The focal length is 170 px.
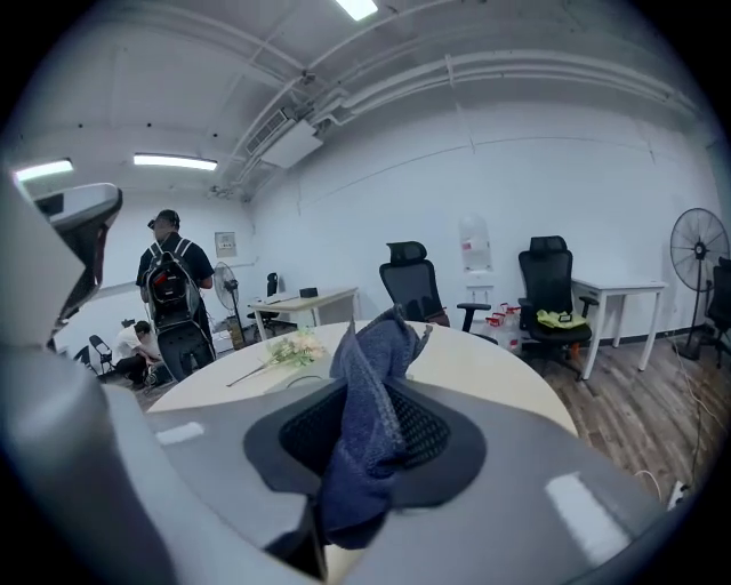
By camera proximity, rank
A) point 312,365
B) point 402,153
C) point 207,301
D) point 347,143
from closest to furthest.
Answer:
1. point 312,365
2. point 402,153
3. point 347,143
4. point 207,301

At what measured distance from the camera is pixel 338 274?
250.1 centimetres

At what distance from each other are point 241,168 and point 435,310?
390.6cm

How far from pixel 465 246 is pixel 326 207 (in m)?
2.011

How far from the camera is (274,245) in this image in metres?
3.173

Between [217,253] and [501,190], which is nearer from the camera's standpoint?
[501,190]

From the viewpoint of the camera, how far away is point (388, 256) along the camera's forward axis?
205.8 centimetres

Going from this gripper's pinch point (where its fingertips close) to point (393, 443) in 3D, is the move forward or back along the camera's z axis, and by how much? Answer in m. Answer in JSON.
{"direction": "back", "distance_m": 0.041}

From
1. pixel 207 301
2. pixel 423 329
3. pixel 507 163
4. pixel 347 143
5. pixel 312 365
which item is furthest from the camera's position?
pixel 207 301

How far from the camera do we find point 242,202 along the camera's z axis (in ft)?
10.698

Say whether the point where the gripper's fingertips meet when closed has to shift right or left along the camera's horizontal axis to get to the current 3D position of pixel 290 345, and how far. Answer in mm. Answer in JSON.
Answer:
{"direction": "left", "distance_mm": 213}

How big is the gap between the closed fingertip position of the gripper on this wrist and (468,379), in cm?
34.3

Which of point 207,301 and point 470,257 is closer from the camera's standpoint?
point 470,257

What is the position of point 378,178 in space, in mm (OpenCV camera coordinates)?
(147, -1421, 1920)

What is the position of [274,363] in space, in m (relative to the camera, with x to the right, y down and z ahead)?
(-0.286, 0.222, 0.474)

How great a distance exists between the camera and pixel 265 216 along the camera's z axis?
320.4 cm

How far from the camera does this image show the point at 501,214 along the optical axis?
132.2 centimetres

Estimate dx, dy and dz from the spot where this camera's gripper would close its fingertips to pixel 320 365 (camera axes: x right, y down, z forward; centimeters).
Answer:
(-10.4, 12.1, 27.8)

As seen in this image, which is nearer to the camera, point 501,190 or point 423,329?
point 423,329

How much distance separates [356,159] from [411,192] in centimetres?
97.0

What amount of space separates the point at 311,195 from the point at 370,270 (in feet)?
5.352

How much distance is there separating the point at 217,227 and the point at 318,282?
8.727ft

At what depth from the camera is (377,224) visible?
205.1cm

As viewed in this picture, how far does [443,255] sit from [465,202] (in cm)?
59.2

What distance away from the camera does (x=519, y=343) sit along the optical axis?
1.166 meters

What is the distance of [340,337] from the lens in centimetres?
66.9

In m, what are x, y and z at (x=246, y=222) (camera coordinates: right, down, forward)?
(-2.845, -1.652, 3.400)
